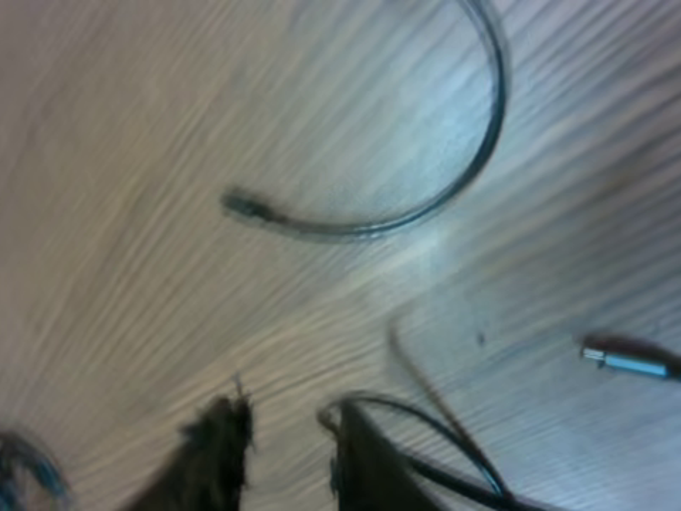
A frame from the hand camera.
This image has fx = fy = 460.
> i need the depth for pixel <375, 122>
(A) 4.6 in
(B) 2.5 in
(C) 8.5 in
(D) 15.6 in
C
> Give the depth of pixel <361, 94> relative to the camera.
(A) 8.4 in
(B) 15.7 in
A
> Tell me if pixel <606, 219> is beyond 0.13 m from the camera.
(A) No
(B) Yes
B
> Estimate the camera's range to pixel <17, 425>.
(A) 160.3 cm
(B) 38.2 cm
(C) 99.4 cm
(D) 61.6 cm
B
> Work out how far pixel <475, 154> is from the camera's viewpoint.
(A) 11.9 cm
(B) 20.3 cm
B
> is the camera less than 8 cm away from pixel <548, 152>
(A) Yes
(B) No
B
